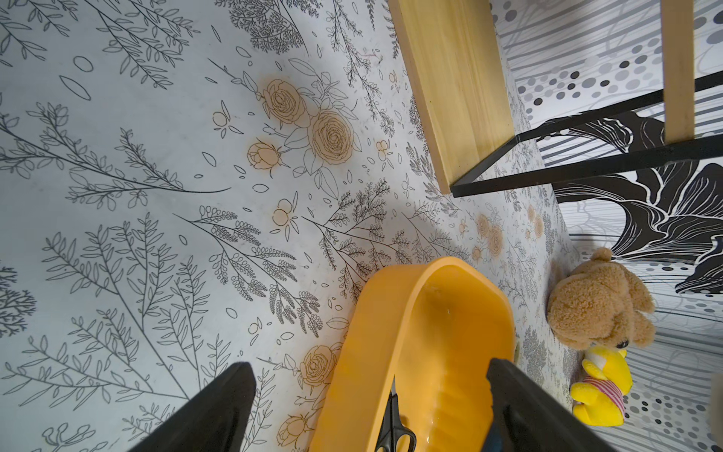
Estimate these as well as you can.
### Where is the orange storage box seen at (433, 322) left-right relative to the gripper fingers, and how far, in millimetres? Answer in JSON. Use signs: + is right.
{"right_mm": 70}

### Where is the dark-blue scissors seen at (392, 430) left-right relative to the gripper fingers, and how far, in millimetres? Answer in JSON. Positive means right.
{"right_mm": 23}

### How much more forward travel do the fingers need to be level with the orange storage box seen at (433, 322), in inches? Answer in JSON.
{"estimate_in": 5.2}

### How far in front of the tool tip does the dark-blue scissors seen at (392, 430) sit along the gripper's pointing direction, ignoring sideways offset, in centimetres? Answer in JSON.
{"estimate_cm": 5.6}

